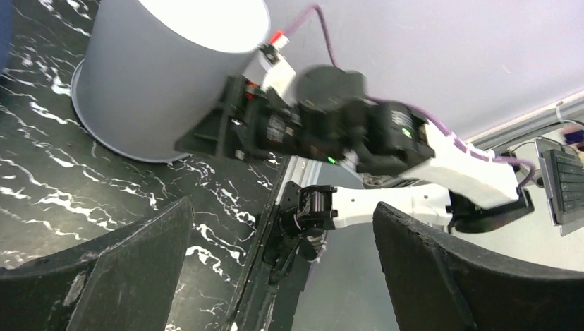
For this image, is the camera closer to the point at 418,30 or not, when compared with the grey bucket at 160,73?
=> No.
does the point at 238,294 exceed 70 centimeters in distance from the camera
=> No.
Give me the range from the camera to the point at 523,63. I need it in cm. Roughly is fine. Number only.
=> 57
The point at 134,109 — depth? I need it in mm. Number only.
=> 393
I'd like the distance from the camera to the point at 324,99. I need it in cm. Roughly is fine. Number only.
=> 29
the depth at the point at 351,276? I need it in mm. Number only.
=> 719
